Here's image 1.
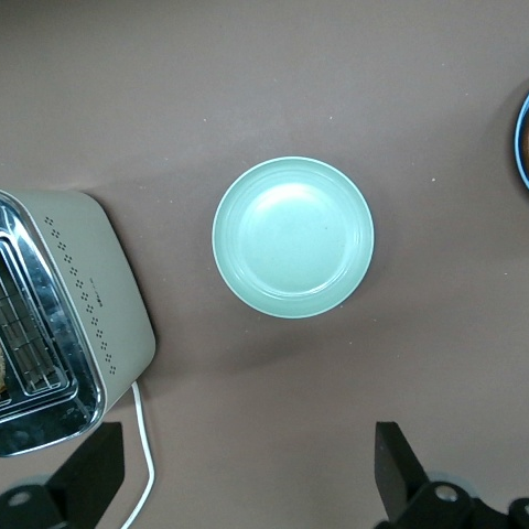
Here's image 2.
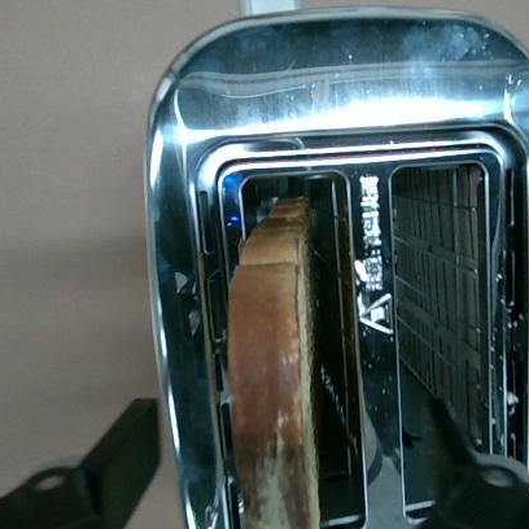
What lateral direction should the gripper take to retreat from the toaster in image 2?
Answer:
left
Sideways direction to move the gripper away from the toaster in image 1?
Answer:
right
